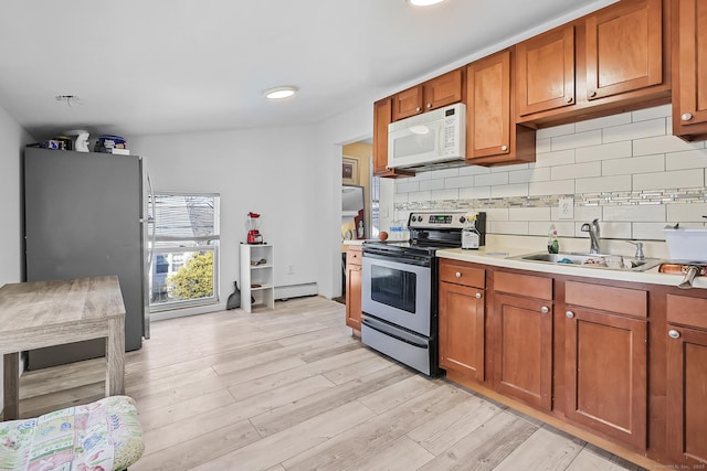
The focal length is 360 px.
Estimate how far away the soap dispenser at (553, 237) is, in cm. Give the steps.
Endpoints: (553, 224), (553, 254)
True size ≈ 19.8 cm
Apparent size = 254 − 224 = 30 px
Depth = focal length × true size ÷ apparent size = 360 × 19.8 ÷ 30 = 237.6 cm
